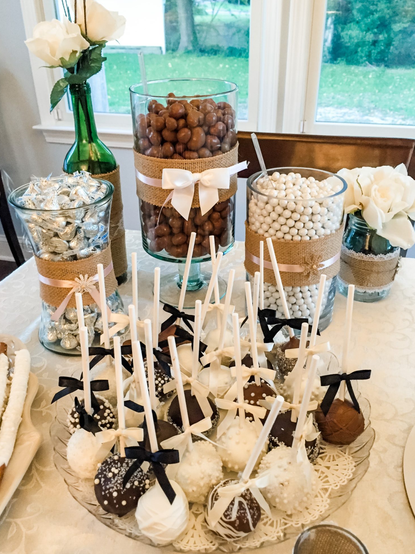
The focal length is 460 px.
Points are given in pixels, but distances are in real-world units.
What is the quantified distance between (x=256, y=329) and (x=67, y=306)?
30cm

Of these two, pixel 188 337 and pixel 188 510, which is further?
pixel 188 337

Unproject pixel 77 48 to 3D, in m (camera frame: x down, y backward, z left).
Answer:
(-0.37, -0.74, 0.21)

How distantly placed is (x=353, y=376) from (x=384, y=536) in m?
0.16

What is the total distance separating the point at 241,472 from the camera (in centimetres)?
50

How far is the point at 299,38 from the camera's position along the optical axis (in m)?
1.60

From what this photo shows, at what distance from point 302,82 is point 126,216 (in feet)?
3.13

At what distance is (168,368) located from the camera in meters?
0.57

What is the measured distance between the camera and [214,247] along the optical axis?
0.67 m

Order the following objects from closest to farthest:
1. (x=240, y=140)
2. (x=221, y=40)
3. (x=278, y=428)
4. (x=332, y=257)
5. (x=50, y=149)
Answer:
(x=278, y=428) → (x=332, y=257) → (x=240, y=140) → (x=221, y=40) → (x=50, y=149)

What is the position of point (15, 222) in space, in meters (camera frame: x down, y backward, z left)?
(-0.28, -2.33, 0.97)

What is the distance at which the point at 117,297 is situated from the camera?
31.4 inches

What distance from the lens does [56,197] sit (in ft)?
2.15

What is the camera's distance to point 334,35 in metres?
1.64

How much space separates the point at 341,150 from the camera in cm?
109

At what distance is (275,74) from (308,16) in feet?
0.69

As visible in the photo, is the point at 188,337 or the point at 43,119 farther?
the point at 43,119

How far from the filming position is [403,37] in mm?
1596

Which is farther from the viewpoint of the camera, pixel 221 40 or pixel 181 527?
pixel 221 40

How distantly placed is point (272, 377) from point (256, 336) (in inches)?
3.1

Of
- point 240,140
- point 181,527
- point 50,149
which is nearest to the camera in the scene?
point 181,527

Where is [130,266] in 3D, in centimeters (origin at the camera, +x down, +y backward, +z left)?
(-2, -104, 17)

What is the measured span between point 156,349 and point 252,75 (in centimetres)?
143
